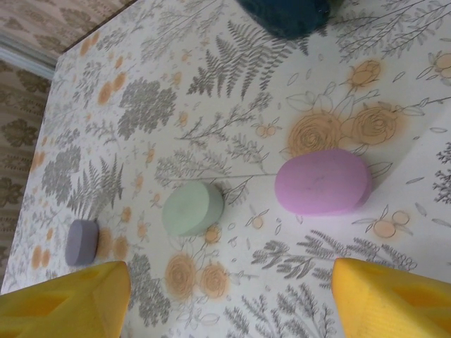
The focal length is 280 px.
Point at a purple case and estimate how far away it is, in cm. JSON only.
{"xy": [323, 182], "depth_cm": 16.7}
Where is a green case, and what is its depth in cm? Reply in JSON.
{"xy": [193, 208], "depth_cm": 23.1}
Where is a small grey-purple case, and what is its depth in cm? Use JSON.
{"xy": [82, 241], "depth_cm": 33.9}
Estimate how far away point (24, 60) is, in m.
0.644
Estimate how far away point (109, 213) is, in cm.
35.8
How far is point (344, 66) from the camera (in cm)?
20.3
